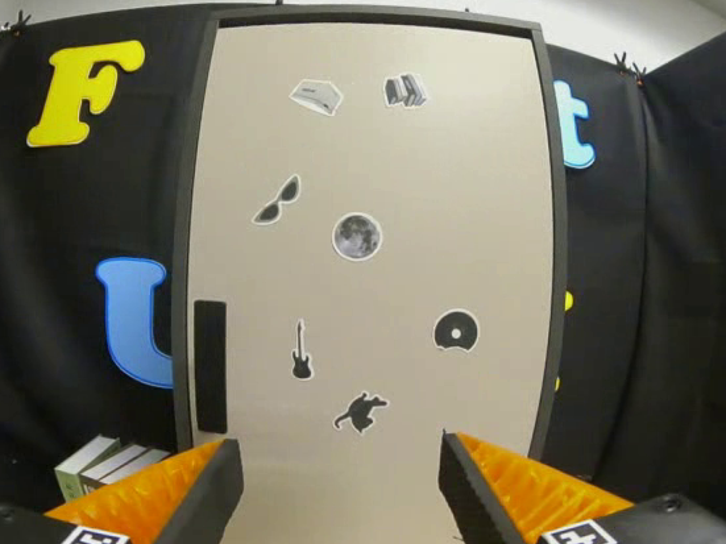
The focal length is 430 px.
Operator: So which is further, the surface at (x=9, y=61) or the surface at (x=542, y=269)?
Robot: The surface at (x=9, y=61)
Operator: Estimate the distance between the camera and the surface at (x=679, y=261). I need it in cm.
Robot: 91.9 centimetres
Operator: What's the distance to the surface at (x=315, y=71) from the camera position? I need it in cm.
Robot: 39.9 centimetres
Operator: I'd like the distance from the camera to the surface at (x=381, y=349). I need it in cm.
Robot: 39.6 centimetres
